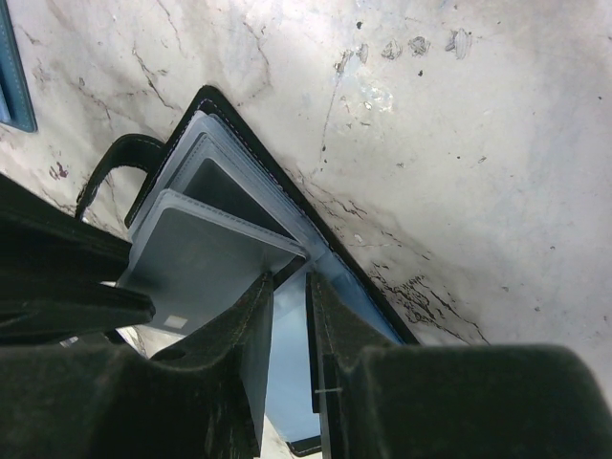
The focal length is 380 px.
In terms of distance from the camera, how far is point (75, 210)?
237 mm

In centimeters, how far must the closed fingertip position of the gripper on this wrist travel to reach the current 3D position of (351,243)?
2.8

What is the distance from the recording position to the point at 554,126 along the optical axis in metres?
0.095

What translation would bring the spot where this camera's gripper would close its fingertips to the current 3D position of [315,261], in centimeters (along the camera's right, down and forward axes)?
(0.8, -0.8, -0.6)

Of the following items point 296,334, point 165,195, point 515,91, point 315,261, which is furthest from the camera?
point 296,334

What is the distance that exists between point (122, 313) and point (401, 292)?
104mm

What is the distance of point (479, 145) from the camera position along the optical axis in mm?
106

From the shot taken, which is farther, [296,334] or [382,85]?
[296,334]

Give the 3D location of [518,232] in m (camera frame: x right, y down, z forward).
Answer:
(0.062, 0.000, 0.109)

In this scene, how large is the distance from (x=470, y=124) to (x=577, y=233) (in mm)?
42

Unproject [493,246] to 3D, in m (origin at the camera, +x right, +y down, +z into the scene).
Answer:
(0.057, 0.004, 0.114)

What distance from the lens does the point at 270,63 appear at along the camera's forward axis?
12.9 cm

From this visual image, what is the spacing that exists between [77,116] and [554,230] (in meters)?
0.221

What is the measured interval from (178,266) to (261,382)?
5.5 centimetres

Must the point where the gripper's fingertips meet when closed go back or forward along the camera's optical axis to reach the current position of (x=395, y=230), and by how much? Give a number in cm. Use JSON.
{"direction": "back", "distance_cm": 2.0}

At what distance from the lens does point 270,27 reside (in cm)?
12.3

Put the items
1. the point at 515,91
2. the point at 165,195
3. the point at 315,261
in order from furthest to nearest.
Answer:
the point at 315,261, the point at 165,195, the point at 515,91

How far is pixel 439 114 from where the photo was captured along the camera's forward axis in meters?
0.108

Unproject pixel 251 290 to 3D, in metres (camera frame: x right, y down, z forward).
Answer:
(-0.019, 0.019, 0.125)

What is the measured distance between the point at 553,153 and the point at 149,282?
0.144 metres

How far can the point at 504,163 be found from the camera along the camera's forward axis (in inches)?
4.10

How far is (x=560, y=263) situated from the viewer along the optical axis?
10.7 cm

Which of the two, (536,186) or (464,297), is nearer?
(536,186)

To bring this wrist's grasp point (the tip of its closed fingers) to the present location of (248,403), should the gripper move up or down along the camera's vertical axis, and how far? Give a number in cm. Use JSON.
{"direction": "down", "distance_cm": 2.3}

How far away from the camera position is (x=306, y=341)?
0.535 feet

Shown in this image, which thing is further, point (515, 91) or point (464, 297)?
point (464, 297)

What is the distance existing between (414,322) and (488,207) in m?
0.052
